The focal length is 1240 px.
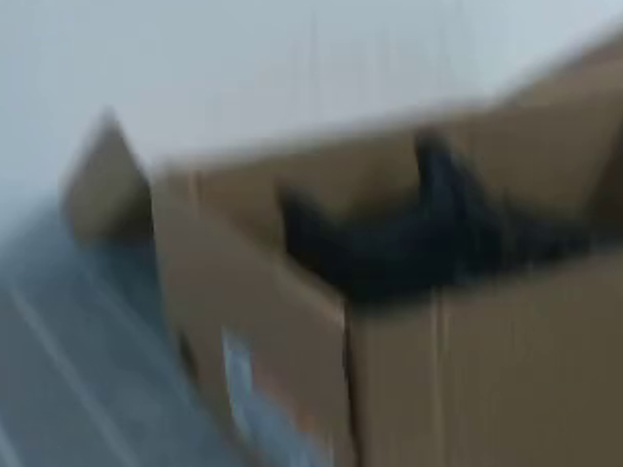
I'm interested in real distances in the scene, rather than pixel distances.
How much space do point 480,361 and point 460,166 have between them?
0.18 metres

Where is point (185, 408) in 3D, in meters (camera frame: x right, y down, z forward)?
(-0.066, 0.092, 0.651)

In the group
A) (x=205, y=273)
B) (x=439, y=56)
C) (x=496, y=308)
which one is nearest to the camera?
(x=496, y=308)

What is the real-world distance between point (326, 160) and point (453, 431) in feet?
0.71

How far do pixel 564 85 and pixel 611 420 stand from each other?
34.6cm

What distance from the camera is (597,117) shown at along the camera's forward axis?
28.59 inches

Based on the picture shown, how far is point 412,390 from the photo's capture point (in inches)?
18.25

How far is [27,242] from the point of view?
82.0 centimetres

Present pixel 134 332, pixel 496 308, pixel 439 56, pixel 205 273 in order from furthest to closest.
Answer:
pixel 439 56
pixel 134 332
pixel 205 273
pixel 496 308

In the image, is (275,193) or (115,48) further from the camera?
(115,48)

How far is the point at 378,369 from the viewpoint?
0.45m

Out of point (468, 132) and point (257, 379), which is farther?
point (468, 132)

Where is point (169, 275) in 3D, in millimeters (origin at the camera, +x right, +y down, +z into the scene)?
(-73, 22, 637)

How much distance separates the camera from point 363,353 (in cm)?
44.9

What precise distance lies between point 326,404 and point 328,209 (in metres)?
0.20

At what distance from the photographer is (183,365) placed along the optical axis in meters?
0.67

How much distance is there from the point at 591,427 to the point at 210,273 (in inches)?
7.21

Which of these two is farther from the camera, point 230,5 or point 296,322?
point 230,5

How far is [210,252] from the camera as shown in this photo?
56.5 centimetres

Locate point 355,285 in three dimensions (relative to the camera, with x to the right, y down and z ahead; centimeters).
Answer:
(2.1, 2.5, 60.3)

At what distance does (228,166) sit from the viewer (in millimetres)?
634

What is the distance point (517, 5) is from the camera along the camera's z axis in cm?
90.4

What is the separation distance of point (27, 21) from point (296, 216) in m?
0.25
